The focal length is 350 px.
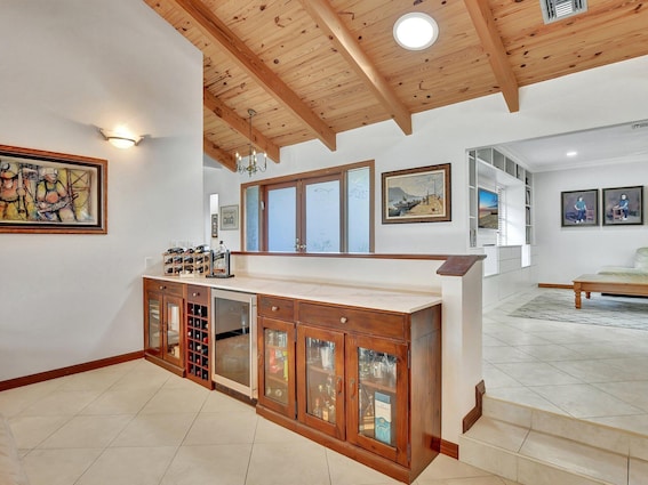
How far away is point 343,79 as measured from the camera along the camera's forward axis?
4.17 meters

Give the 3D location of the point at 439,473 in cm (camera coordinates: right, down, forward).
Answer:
(62, 123, 187)

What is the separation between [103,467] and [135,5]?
4201mm

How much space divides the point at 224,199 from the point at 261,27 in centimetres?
403

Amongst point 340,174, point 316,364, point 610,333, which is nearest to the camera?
point 316,364

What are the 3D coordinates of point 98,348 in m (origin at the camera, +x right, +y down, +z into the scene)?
(-2.21, 1.04, 3.40)

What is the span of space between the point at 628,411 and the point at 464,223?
2.45 meters

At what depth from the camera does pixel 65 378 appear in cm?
313

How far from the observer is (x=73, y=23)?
323 cm

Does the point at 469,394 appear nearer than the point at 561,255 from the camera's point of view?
Yes

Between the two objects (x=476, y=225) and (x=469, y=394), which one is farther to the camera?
(x=476, y=225)

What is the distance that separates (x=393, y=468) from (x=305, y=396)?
2.12 ft

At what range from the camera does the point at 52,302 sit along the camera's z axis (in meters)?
3.11

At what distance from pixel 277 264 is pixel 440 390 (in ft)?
5.63

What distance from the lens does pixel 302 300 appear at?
2213mm

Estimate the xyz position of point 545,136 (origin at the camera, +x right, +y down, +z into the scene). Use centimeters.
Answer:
(228, -110, 362)

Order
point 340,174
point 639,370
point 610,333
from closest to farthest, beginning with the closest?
1. point 639,370
2. point 610,333
3. point 340,174

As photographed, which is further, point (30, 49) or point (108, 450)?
point (30, 49)

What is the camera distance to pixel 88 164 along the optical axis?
3.31 m

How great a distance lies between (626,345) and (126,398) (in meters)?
4.48

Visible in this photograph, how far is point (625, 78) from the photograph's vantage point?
3214mm

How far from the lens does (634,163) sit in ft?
21.7

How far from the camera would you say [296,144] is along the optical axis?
5908 mm
